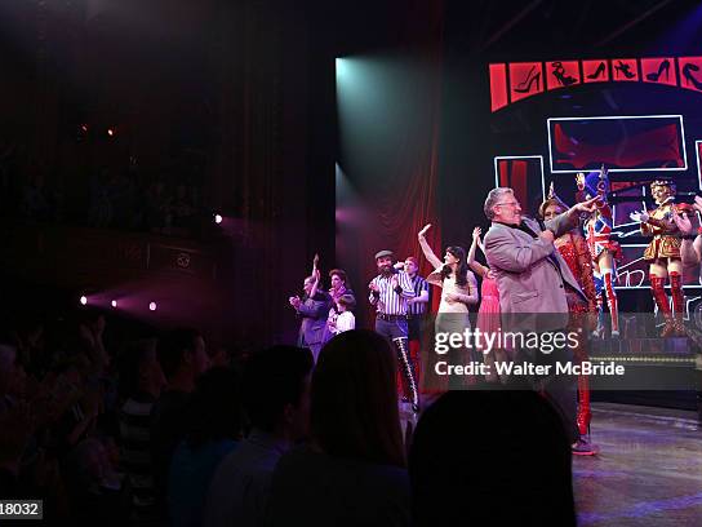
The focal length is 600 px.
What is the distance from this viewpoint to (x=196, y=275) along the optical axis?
11.1 m

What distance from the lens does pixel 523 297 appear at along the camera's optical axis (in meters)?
3.97

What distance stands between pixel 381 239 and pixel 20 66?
7.60 metres

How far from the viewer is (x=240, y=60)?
1128cm

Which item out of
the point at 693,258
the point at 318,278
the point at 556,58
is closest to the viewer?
the point at 693,258

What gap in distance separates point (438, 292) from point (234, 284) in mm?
3618

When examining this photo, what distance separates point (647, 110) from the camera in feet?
40.8

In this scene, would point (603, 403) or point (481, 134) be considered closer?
point (603, 403)

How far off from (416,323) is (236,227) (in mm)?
4199

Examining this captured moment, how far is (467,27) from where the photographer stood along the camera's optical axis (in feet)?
38.2

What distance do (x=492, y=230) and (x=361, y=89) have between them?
7.80 meters

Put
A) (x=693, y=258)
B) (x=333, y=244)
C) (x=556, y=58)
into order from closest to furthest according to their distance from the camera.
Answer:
(x=693, y=258) → (x=333, y=244) → (x=556, y=58)

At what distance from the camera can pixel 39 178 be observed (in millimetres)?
9744

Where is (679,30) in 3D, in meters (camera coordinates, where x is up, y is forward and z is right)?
(4.63, 12.04, 6.53)

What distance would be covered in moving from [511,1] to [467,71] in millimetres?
1572

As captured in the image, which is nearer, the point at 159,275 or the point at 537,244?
the point at 537,244

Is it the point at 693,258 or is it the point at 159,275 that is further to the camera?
the point at 159,275

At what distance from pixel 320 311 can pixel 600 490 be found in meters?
5.23

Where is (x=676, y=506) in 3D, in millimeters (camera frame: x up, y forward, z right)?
(-1172, 2919, 1570)

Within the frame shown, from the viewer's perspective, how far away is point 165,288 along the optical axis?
10837 millimetres

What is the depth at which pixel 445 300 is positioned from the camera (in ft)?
24.9

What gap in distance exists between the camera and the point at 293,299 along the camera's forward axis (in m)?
8.25

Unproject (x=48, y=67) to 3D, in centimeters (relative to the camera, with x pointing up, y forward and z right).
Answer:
(375, 1158, -581)
